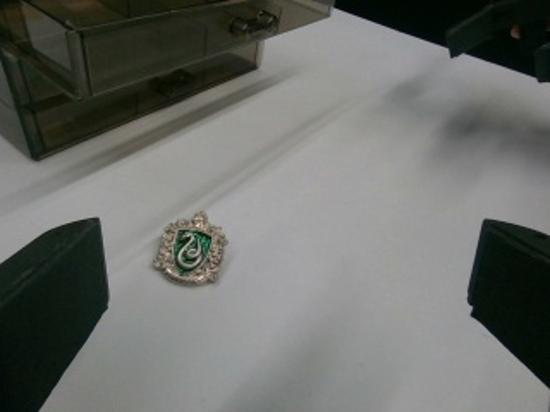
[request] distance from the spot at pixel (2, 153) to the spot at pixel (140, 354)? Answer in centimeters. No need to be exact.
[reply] 17 cm.
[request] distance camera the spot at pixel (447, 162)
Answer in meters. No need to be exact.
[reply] 0.32 m.
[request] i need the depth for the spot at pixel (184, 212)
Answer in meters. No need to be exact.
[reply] 0.22 m.
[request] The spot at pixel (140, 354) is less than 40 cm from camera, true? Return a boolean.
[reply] True
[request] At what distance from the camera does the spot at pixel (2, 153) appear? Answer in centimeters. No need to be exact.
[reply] 23 cm.
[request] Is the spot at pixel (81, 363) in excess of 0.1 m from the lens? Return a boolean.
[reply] True
